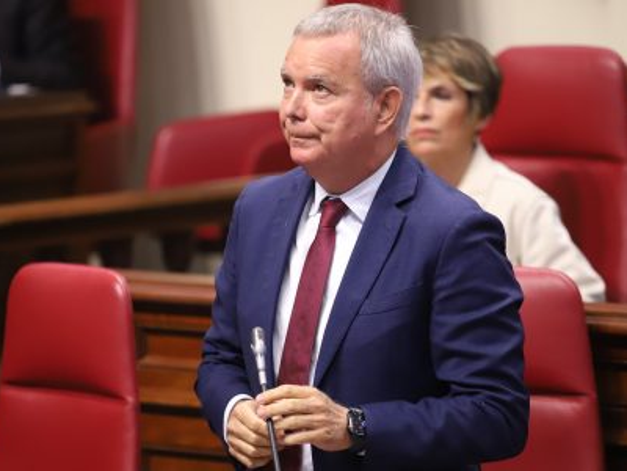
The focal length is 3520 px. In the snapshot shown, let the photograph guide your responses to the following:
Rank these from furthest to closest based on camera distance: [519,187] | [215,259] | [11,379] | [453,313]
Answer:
[215,259], [519,187], [11,379], [453,313]

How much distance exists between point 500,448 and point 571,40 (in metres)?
6.93

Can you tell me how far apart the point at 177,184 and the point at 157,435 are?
4009 mm

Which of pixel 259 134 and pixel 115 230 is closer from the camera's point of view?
pixel 115 230

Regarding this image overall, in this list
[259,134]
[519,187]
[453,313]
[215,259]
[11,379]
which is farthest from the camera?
[215,259]

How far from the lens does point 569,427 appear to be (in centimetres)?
561

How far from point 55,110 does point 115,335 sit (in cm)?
528

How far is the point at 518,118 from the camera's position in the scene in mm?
8322

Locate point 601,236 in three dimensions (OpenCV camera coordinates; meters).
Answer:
(0.66, 0.00, 8.05)

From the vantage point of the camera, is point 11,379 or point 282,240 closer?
point 282,240

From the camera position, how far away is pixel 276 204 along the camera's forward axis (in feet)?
15.5

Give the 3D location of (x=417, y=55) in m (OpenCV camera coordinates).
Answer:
(0.13, -0.23, 4.56)

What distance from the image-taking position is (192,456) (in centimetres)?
654

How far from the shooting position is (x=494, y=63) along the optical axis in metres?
7.81

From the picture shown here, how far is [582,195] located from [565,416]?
262 cm

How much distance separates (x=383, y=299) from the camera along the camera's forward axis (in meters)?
4.42

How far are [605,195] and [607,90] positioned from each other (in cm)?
26

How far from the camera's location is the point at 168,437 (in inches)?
259

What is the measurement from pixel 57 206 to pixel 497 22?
3.79 meters

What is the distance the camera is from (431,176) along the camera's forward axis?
4637 millimetres

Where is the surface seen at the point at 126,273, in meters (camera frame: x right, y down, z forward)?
(-0.36, 0.07, 6.83)

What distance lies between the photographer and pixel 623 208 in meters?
8.08

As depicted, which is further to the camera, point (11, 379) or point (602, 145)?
point (602, 145)
